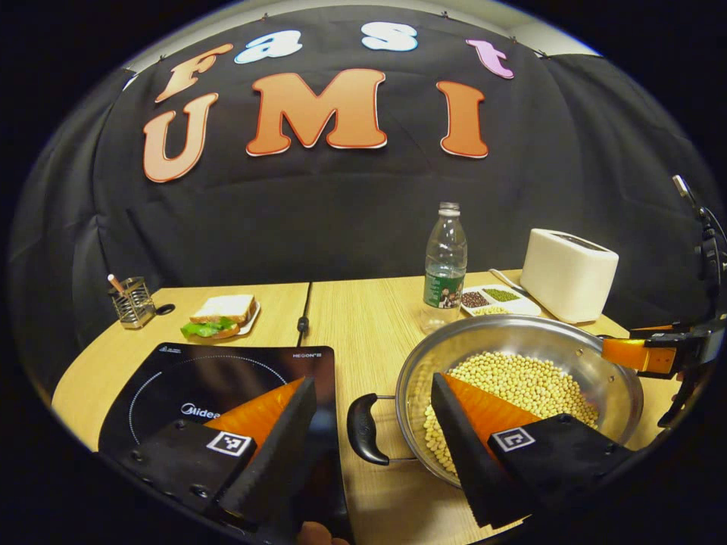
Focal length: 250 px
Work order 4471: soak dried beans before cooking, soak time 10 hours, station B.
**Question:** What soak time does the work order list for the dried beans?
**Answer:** The work order lists a soak time of 10 hours.

**Question:** how much further back is point (341, 278) compared to the wooden table at (365, 318)
In centimeters, please. Don't use digits.
**Answer:** twenty-seven centimetres

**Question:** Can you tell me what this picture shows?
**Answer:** A fisheye view over a gripper's jaws shows a light wooden table with a black cooktop, a metal pan of pale yellow beans, a sandwich, a plastic bottle and a white toaster, in front of a black curtain with colorful letters.

**Question:** Please estimate how far the black cooktop at (213, 379) lies from the wooden table at (365, 318). In centimeters, please. Don't use digits.
**Answer:** twenty-eight centimetres

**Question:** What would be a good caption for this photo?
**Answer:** Grippers at work in a tabletop kitchen setup.

**Question:** Say the depth of the black cooktop at (213, 379). In centimeters, please. Don't use digits.
**Answer:** nineteen centimetres

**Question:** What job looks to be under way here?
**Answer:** Grippers seem to be handling a metal pan of beans next to a cooktop.

